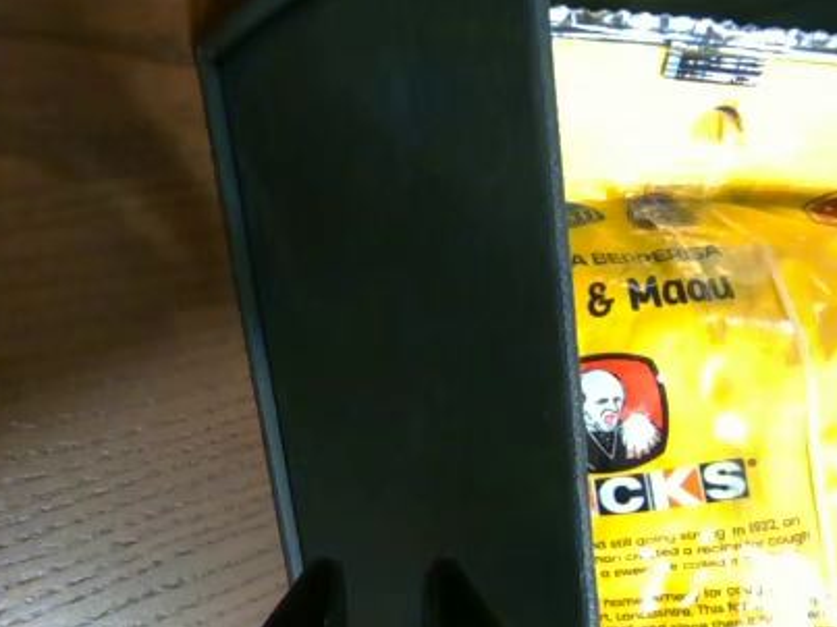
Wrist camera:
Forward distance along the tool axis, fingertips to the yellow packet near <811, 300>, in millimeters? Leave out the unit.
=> 28
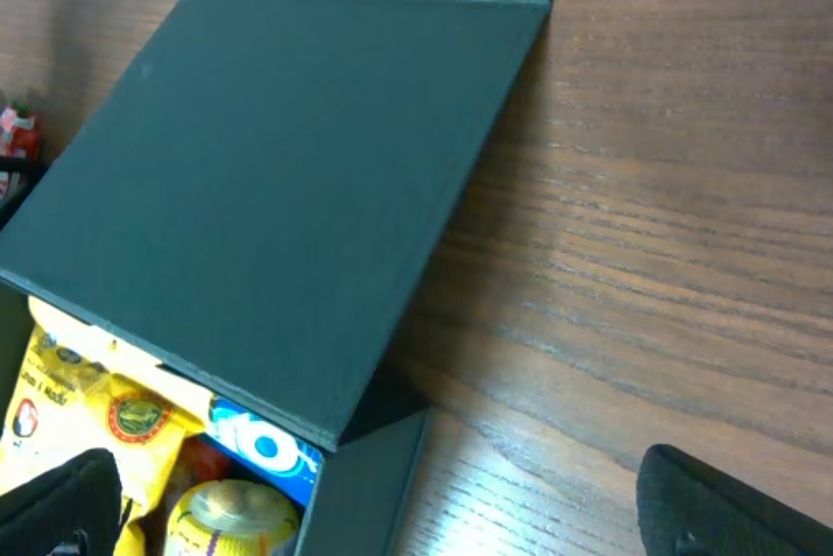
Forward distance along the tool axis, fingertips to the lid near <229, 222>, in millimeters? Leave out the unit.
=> 124
